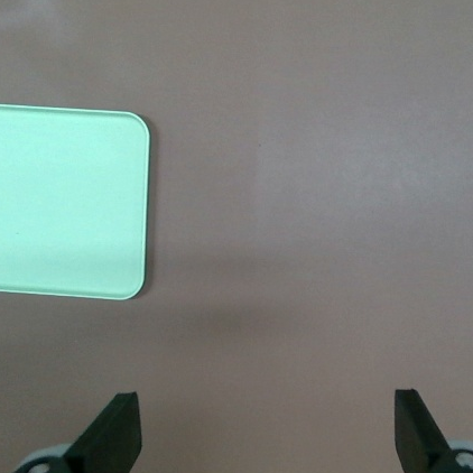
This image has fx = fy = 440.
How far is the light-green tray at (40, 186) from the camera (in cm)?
63.4
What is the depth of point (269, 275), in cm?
62.0
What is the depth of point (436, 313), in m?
0.619
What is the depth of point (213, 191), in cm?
61.2
